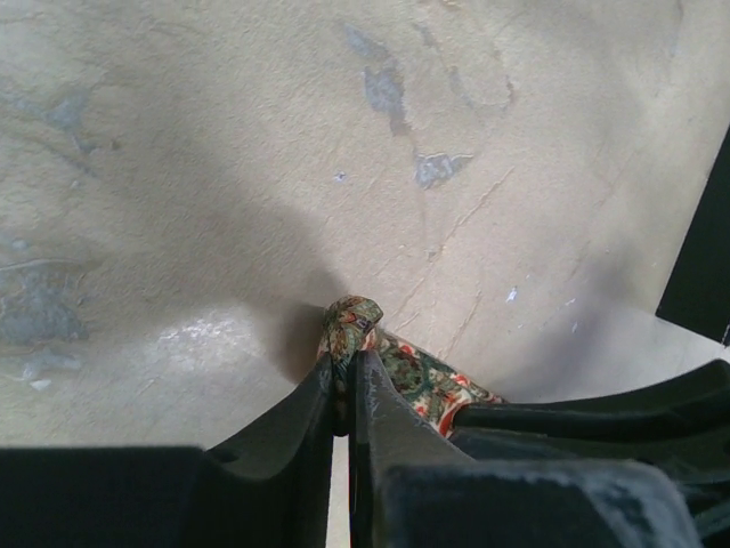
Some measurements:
1. How much distance separates the camera from point (30,425)?
Approximately 0.138 m
2. How much distance separates the camera from point (699,49)?
Approximately 0.256 m
3. If you measured straight from point (324,233) to point (30,425) with a ruler, what would you get?
Approximately 0.102 m
4. I'd like the distance from the camera to point (339,239).
Approximately 0.173 m
5. Is it the case that point (56,369) lies farther from the camera than point (324,233)?
Nope
6. I want to know how far point (210,57) is from the camera.
Approximately 0.131 m
